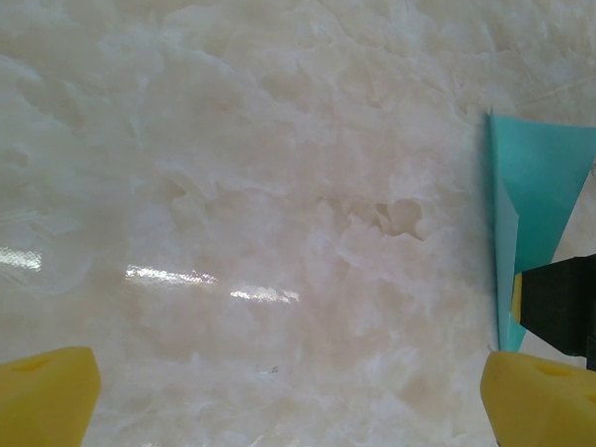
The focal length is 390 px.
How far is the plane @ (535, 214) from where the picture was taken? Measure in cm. 31.2 centimeters
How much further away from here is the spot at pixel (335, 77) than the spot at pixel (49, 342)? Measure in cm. 8.3 centimeters
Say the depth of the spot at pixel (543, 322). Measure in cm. 23.2 centimeters
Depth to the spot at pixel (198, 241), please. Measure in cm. 19.7 centimeters
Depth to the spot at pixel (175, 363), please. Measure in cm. 18.6 centimeters
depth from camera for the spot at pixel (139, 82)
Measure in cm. 18.9 centimeters
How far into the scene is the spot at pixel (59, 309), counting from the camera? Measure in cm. 16.5 centimeters
